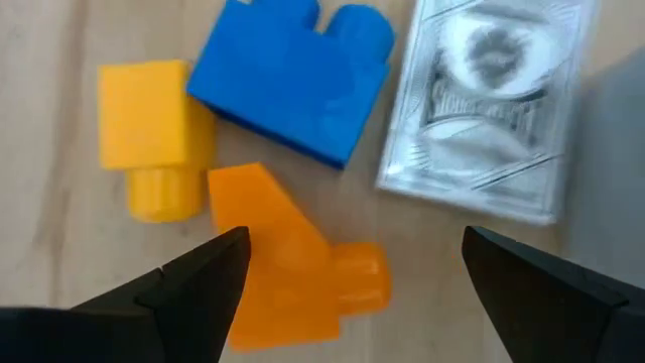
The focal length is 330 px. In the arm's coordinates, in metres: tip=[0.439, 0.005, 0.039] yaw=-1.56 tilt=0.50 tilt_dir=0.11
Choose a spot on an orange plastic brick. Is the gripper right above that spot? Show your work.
Orange plastic brick: pixel (292, 264)
Where the gripper would land: (354, 238)
Error right in the picture ~ -0.021 m
Error up in the picture ~ -0.008 m
Picture right, in the arm's axes = (cos(yaw), sin(yaw)) = (cos(-1.56), sin(-1.56)) = (0.011, -1.000)
Picture up, in the arm's axes = (-sin(yaw), cos(yaw)) = (1.000, 0.011)
Move = error right * picture right + error up * picture up = -0.021 * (0.011, -1.000) + (-0.008) * (1.000, 0.011) = (-0.008, 0.021) m
Goal = tip + move = (0.439, 0.005) + (-0.008, 0.021) = (0.431, 0.026) m
Distance to move = sqrt((-0.008)**2 + 0.021**2) = 0.022 m
Lined up (within 0.02 m)? 0.022 >= 0.02, so no
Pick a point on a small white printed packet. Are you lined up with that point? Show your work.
Small white printed packet: pixel (492, 109)
Where the gripper would land: (354, 238)
Error right in the picture ~ 0.053 m
Error up in the picture ~ 0.048 m
Picture right, in the arm's axes = (cos(yaw), sin(yaw)) = (cos(-1.56), sin(-1.56)) = (0.011, -1.000)
Picture up, in the arm's axes = (-sin(yaw), cos(yaw)) = (1.000, 0.011)
Move = error right * picture right + error up * picture up = 0.053 * (0.011, -1.000) + 0.048 * (1.000, 0.011) = (0.049, -0.052) m
Goal = tip + move = (0.439, 0.005) + (0.049, -0.052) = (0.488, -0.047) m
Distance to move = sqrt(0.049**2 + (-0.052)**2) = 0.071 m
Lined up (within 0.02 m)? 0.071 >= 0.02, so no
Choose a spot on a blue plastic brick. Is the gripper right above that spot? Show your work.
Blue plastic brick: pixel (290, 78)
Where the gripper would land: (354, 238)
Error right in the picture ~ -0.021 m
Error up in the picture ~ 0.056 m
Picture right, in the arm's axes = (cos(yaw), sin(yaw)) = (cos(-1.56), sin(-1.56)) = (0.011, -1.000)
Picture up, in the arm's axes = (-sin(yaw), cos(yaw)) = (1.000, 0.011)
Move = error right * picture right + error up * picture up = -0.021 * (0.011, -1.000) + 0.056 * (1.000, 0.011) = (0.056, 0.022) m
Goal = tip + move = (0.439, 0.005) + (0.056, 0.022) = (0.495, 0.027) m
Distance to move = sqrt(0.056**2 + 0.022**2) = 0.060 m
Lined up (within 0.02 m)? 0.060 >= 0.02, so no
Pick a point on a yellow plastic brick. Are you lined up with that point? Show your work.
Yellow plastic brick: pixel (152, 133)
Where the gripper would land: (354, 238)
Error right in the picture ~ -0.072 m
Error up in the picture ~ 0.037 m
Picture right, in the arm's axes = (cos(yaw), sin(yaw)) = (cos(-1.56), sin(-1.56)) = (0.011, -1.000)
Picture up, in the arm's axes = (-sin(yaw), cos(yaw)) = (1.000, 0.011)
Move = error right * picture right + error up * picture up = -0.072 * (0.011, -1.000) + 0.037 * (1.000, 0.011) = (0.036, 0.072) m
Goal = tip + move = (0.439, 0.005) + (0.036, 0.072) = (0.475, 0.077) m
Distance to move = sqrt(0.036**2 + 0.072**2) = 0.080 m
Lined up (within 0.02 m)? 0.080 >= 0.02, so no
